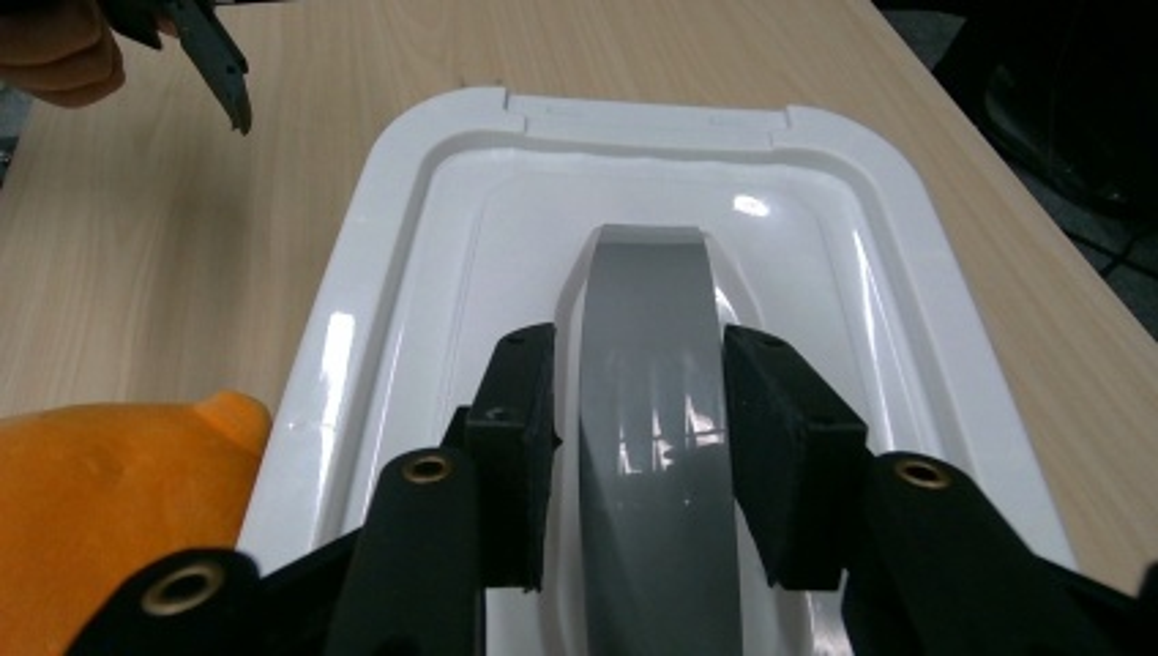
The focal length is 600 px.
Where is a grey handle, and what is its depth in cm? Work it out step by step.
Pixel: (645, 411)
Edge pixels: (584, 449), (726, 441)
Apparent span = √((726 − 584)² + (449 − 441)²) = 142 px
Actual span ≈ 2.1 cm
Distance from the camera = focal length × actual span / apparent span = 600 × 2.1 / 142 = 8.9 cm
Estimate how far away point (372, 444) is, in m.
0.136
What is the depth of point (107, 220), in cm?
32.4
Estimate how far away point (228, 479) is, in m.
0.184
